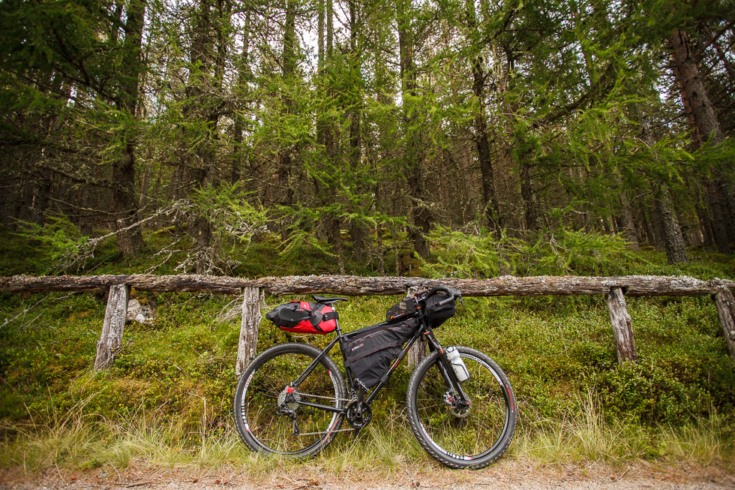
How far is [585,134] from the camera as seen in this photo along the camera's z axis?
518cm

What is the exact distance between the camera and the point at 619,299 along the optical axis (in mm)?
3643

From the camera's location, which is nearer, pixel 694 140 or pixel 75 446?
pixel 75 446

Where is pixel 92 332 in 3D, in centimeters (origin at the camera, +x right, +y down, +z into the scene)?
(-403, 129, 443)

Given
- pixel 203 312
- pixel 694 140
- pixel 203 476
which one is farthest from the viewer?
pixel 694 140

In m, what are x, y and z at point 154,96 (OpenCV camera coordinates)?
(-4.53, -3.16, 6.43)

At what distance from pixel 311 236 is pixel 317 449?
4.29m

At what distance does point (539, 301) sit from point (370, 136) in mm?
5666

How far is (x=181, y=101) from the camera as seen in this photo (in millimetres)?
5969

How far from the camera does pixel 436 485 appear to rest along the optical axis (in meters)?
2.46

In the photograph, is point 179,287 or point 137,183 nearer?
point 179,287

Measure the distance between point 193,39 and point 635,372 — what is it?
9.99 m

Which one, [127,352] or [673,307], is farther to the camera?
[673,307]

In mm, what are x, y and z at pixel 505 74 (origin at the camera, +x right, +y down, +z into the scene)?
(3054, -3758, 6668)

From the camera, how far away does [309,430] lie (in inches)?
120

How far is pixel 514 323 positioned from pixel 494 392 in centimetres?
220

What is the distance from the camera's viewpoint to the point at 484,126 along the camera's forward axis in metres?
6.96

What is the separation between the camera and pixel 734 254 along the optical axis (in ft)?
36.8

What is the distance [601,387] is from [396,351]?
8.33ft

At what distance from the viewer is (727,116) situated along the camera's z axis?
11570 mm

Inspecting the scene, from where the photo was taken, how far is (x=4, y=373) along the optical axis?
3574 millimetres

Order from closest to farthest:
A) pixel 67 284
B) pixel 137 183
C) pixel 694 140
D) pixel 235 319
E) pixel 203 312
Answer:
pixel 67 284, pixel 235 319, pixel 203 312, pixel 694 140, pixel 137 183

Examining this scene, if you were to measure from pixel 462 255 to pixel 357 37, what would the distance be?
257 inches
